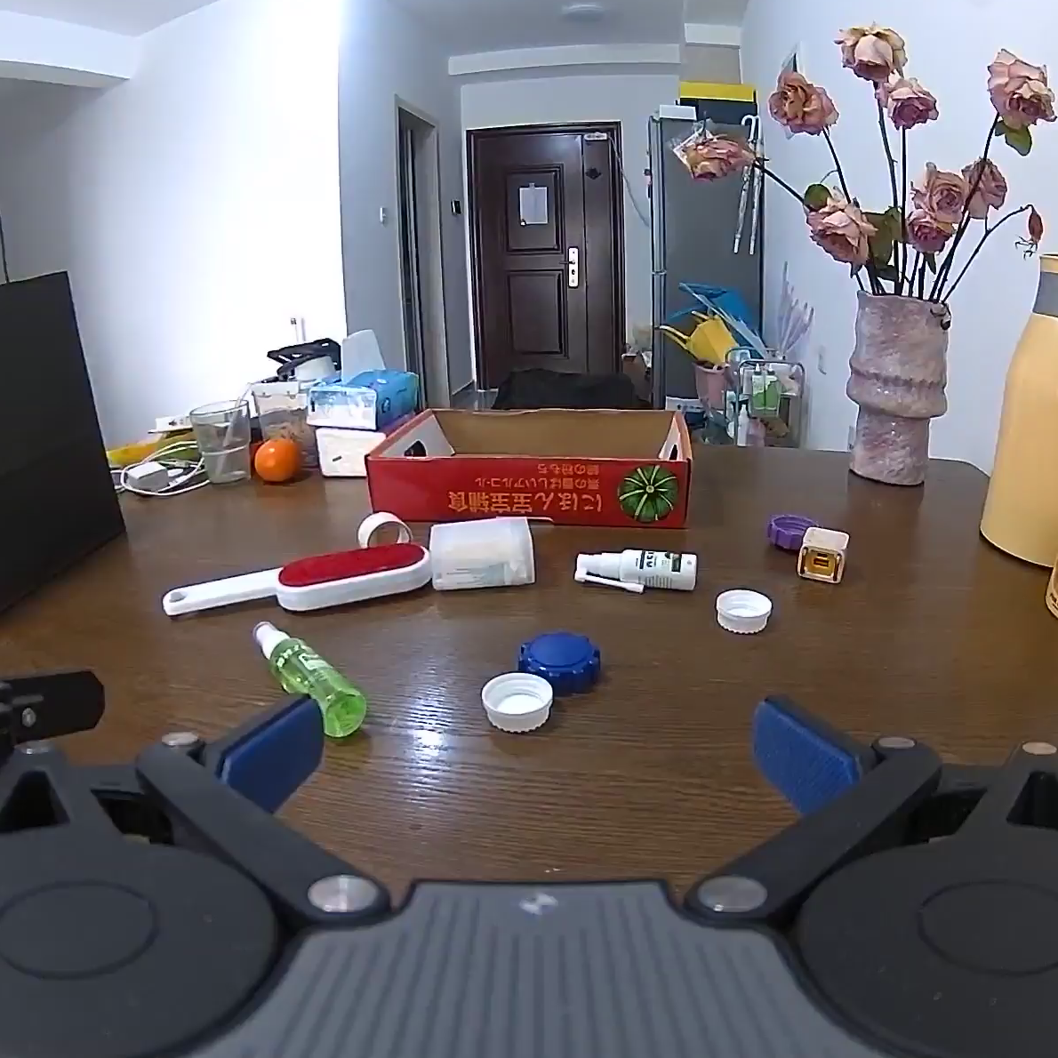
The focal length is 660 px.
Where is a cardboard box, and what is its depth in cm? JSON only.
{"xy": [620, 469], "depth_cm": 62.2}
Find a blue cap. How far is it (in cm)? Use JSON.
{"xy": [565, 658], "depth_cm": 41.5}
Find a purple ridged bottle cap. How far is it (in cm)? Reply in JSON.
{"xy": [788, 530], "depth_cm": 58.7}
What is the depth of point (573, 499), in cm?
64.2
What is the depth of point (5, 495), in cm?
50.4
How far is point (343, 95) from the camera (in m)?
2.509
